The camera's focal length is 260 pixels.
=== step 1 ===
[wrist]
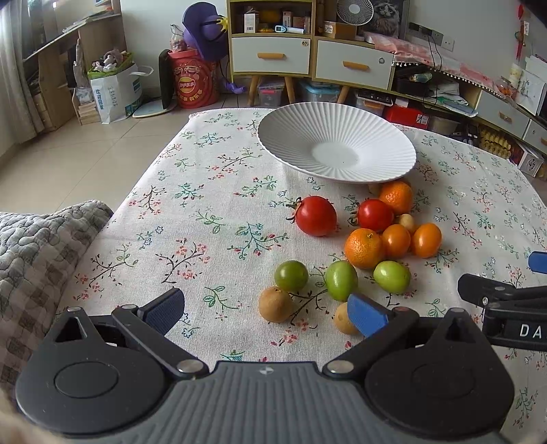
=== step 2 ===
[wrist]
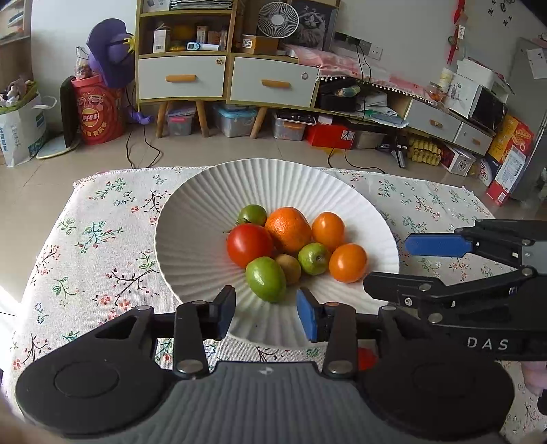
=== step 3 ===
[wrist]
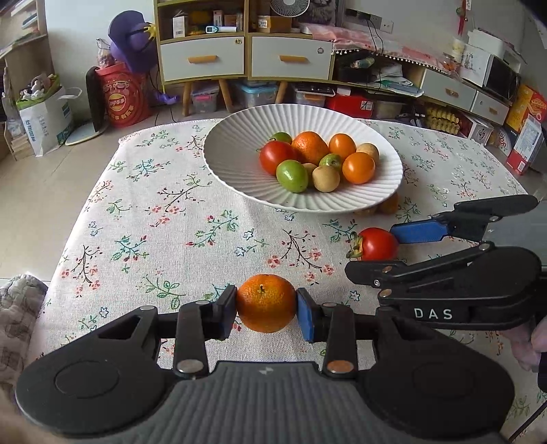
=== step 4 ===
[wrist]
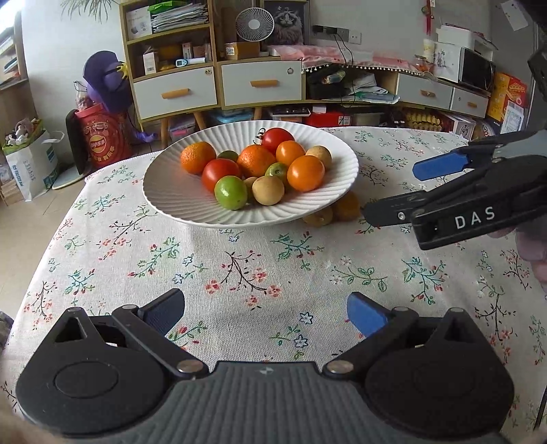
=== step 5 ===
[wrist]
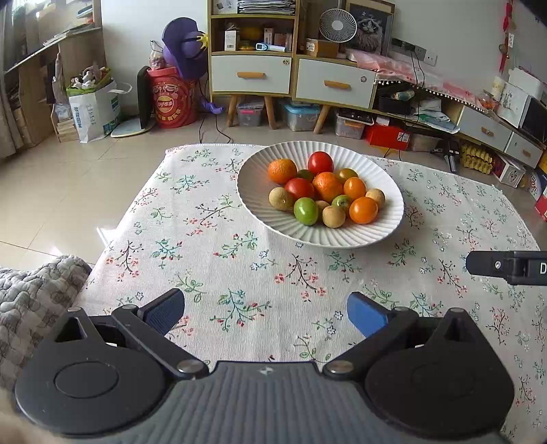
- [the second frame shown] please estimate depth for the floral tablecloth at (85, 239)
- I'd estimate 21.8 cm.
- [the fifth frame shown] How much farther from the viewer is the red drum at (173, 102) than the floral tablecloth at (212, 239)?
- Close to 82.3 cm.
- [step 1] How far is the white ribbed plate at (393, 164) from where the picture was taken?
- It's roughly 27.6 cm from the lens.
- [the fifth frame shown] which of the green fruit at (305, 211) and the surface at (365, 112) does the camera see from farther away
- The surface at (365, 112) is farther.
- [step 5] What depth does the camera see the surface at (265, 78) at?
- About 98.6 cm.
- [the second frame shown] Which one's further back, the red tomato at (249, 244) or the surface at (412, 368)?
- The farther one is the red tomato at (249, 244).
